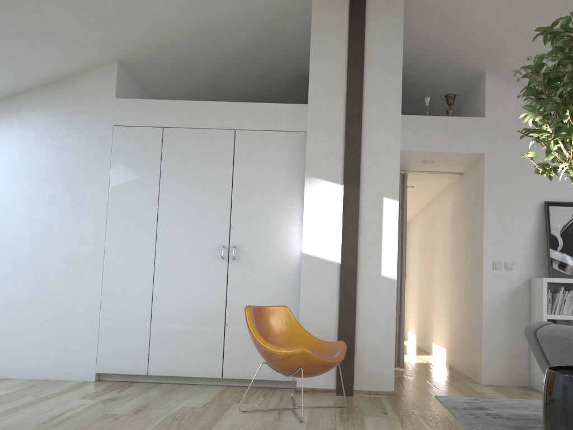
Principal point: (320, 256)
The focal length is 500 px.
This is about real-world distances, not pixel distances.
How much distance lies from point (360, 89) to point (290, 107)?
0.64 metres

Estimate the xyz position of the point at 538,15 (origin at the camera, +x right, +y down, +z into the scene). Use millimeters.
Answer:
(1749, -1939, 4000)

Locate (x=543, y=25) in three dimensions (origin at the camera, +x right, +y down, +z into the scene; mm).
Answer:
(1831, -1896, 4082)

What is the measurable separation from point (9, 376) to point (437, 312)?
504 centimetres

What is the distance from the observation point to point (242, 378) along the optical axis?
424cm

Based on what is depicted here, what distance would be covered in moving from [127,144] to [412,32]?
297cm

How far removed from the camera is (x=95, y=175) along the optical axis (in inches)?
173

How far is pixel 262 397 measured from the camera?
3.86m

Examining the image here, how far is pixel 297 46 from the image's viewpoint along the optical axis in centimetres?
532

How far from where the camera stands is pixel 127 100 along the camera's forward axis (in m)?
4.44

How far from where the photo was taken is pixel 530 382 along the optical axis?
481cm

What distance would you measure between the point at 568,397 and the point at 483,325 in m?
3.12

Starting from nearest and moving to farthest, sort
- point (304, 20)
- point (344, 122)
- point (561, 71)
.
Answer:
1. point (561, 71)
2. point (344, 122)
3. point (304, 20)

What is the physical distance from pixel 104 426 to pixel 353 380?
6.35ft

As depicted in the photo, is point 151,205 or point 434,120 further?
point 434,120

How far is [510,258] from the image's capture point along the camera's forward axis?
493 cm

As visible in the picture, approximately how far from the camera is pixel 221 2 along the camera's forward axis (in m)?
4.18

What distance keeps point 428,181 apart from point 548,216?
1.76 metres

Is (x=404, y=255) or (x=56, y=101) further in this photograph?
(x=404, y=255)

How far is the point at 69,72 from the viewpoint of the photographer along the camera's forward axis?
440 centimetres

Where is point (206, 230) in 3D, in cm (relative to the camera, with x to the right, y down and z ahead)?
(-100, -23, 434)

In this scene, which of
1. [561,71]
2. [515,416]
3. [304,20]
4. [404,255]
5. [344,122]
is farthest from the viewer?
[404,255]

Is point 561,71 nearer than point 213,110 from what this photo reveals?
Yes
